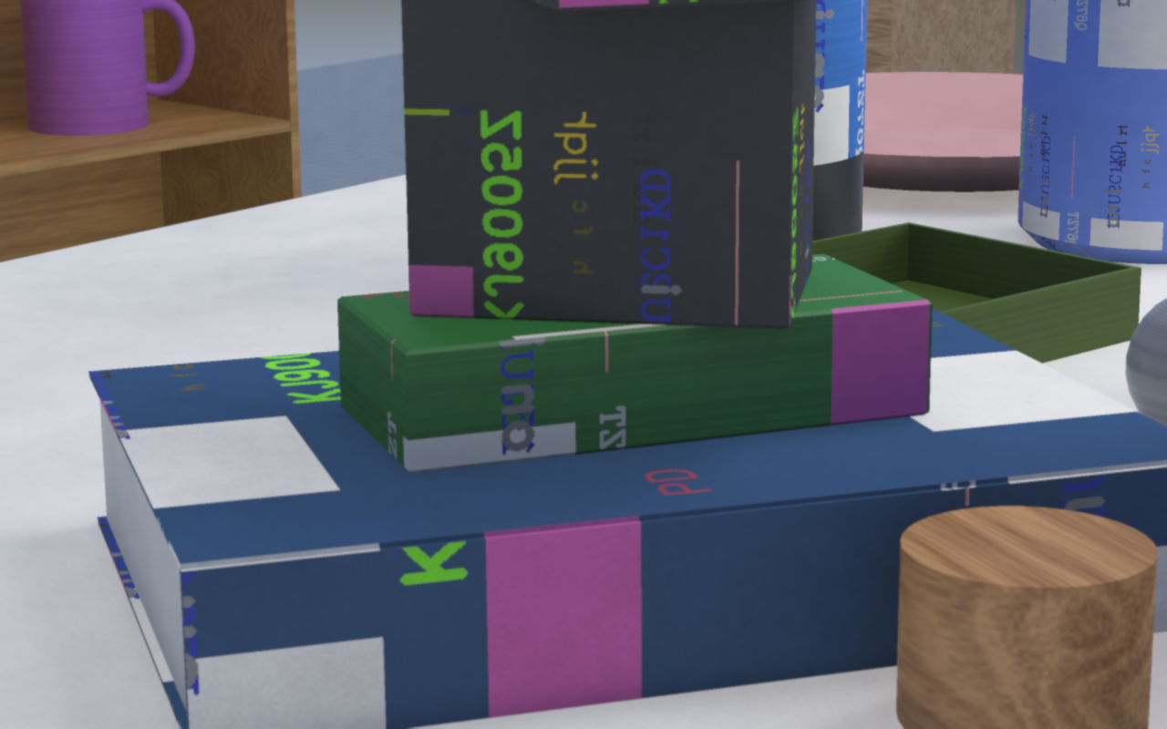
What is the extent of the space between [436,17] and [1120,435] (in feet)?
0.518

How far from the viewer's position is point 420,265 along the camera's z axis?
0.488m

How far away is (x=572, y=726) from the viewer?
1.449 feet

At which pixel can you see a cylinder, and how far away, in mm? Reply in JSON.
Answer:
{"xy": [1025, 621], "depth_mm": 417}

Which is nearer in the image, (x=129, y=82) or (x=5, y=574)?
(x=5, y=574)

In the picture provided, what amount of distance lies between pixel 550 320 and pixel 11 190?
1.477 m

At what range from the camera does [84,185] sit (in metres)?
1.941

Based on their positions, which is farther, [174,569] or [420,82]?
[420,82]

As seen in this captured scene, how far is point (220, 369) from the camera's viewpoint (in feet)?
1.802

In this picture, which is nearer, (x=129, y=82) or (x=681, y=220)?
(x=681, y=220)

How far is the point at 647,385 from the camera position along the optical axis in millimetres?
484

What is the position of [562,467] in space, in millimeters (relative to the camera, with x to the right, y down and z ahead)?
(-4, 20, 476)

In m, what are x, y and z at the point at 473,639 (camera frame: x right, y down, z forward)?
(-0.020, 0.049, 0.441)

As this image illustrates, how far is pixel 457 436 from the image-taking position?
473 mm

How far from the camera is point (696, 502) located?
0.453 m

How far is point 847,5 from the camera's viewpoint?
761 mm

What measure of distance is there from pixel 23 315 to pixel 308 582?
34.9 cm

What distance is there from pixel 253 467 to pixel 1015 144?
59.7 cm
